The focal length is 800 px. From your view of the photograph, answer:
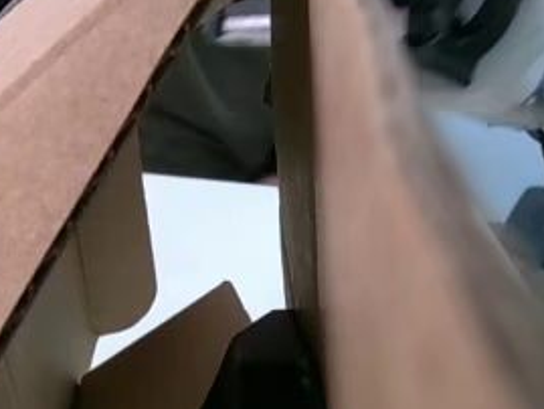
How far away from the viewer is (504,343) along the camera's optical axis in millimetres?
48

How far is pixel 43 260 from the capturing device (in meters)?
0.051

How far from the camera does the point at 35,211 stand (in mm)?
52

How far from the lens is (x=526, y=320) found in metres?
0.050

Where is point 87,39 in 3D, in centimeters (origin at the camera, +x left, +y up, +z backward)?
(1.3, 1.1, -5.5)

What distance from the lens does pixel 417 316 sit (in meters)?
0.054

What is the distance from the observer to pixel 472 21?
24.2cm

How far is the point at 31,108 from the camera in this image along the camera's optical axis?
2.11 inches

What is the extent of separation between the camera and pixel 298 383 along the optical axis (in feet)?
0.235

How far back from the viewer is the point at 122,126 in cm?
5.4
